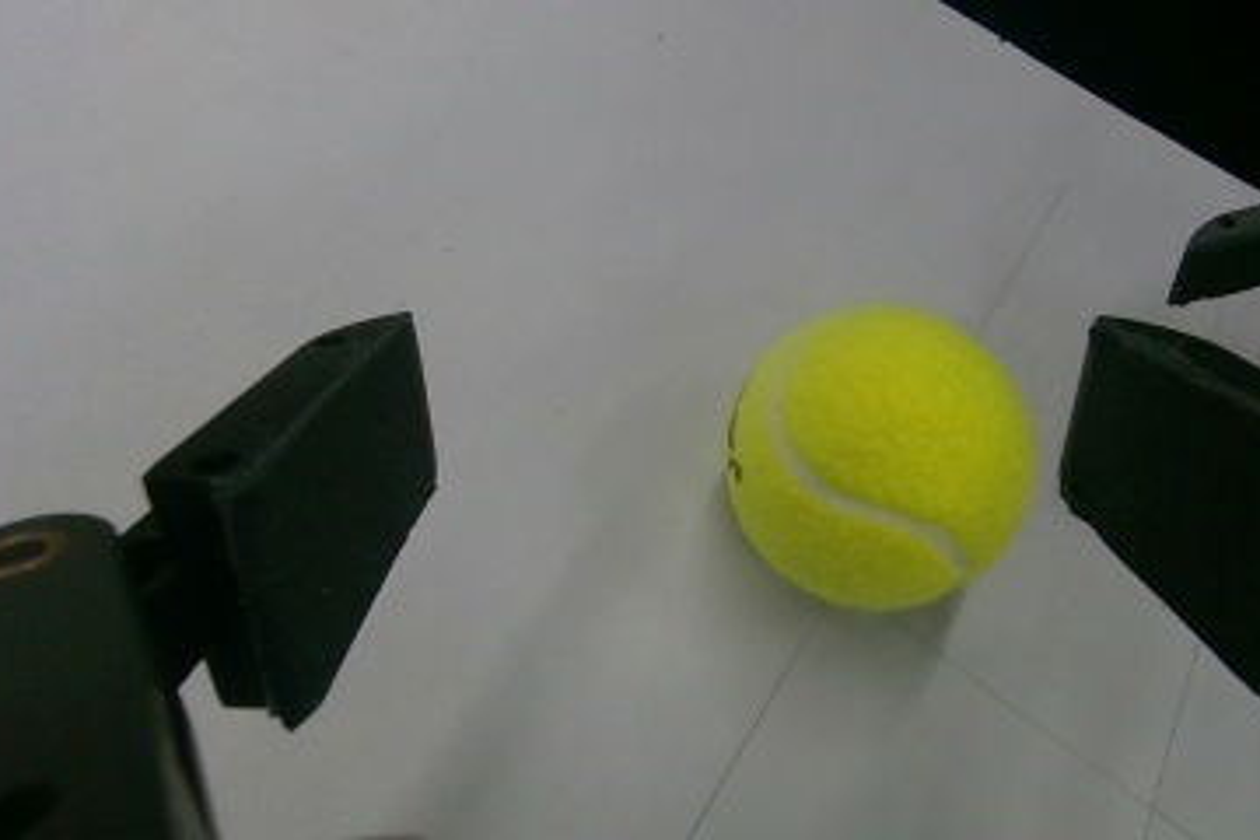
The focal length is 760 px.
Set the gripper width for the tennis ball at [883, 435]: how wide is it in centimetres?
6.1 centimeters.
So how far away from us is the tennis ball at [883, 435] in this picture in centimetres?
14.1 centimeters.
